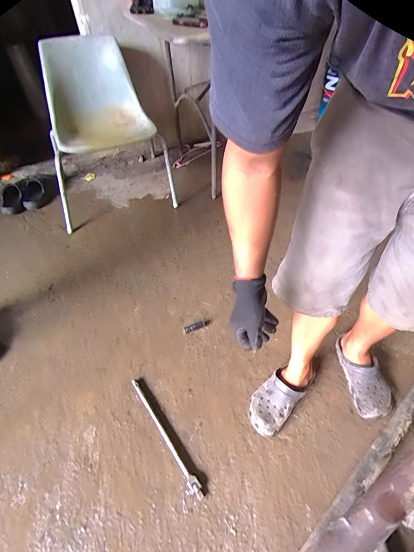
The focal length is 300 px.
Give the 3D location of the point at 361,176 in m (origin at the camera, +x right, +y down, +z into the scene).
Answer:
(0.238, -0.153, 0.462)

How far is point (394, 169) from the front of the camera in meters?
0.44

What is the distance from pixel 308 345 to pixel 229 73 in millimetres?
682

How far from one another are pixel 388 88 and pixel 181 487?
0.91 metres

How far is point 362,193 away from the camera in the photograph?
18.71 inches

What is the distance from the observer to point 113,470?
802 millimetres

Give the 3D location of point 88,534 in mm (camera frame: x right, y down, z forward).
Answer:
(-283, 616, 716)

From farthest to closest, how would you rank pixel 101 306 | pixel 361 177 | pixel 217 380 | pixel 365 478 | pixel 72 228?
pixel 72 228
pixel 101 306
pixel 217 380
pixel 365 478
pixel 361 177

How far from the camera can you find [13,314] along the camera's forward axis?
1.16 metres

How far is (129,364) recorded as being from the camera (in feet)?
3.30

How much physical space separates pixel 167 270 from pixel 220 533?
0.90 meters

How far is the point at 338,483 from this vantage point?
755mm

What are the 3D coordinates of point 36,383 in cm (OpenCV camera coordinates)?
(-55.5, 35.1, 97.7)

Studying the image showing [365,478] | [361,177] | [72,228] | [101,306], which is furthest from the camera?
[72,228]

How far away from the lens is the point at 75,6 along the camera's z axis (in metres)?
1.42

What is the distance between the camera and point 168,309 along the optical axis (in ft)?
3.81

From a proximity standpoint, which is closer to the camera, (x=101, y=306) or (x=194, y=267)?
(x=101, y=306)

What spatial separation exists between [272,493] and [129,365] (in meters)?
0.55

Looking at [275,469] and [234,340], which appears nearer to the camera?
[275,469]

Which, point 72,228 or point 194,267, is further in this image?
point 72,228

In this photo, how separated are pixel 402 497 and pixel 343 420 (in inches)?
25.20

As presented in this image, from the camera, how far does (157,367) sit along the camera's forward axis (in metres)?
1.01

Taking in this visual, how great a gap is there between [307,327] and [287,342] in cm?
28.8
